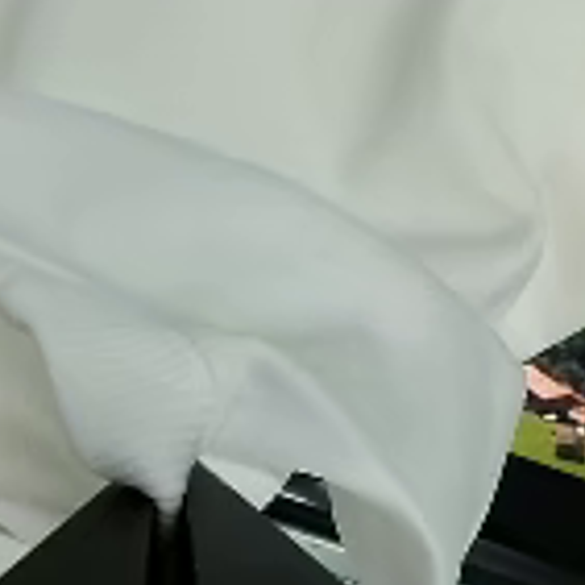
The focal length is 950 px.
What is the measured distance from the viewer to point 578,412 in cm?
42.8

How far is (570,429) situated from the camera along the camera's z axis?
16.92 inches

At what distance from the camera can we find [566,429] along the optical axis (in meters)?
0.430

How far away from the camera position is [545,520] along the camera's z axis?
17.66 inches

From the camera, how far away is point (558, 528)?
450 mm

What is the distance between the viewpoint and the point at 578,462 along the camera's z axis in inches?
17.15

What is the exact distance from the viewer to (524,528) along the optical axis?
1.474 feet

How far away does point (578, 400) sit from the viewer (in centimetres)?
42.6

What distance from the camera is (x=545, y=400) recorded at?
0.424 meters
